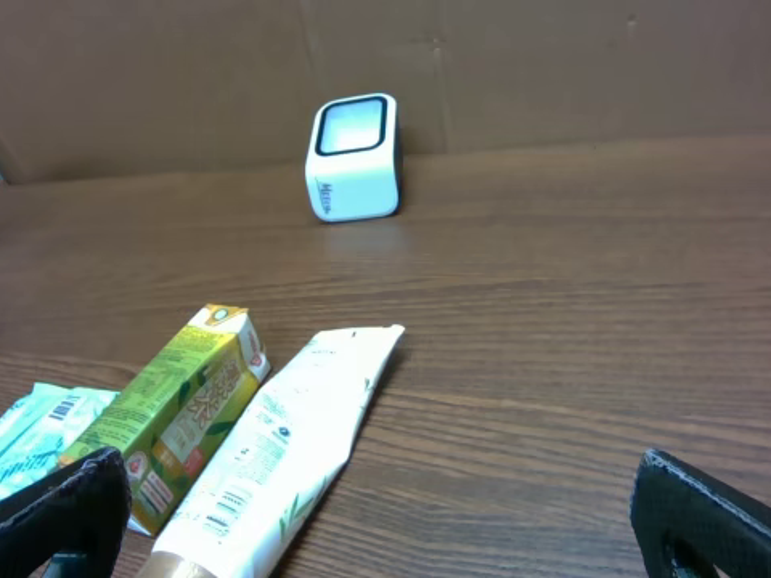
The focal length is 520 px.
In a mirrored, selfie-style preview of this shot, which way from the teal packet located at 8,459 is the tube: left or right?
left
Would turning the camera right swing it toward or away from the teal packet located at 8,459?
away from
